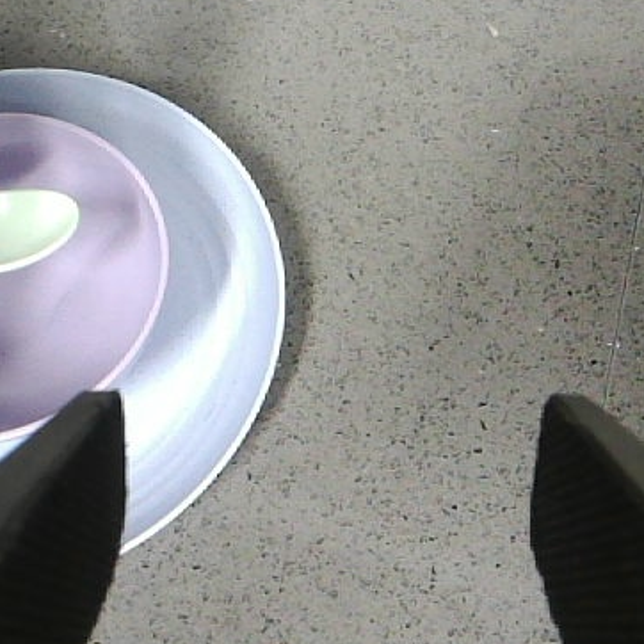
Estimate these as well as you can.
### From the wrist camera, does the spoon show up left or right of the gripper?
left

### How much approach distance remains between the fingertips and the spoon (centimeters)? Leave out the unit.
21.9

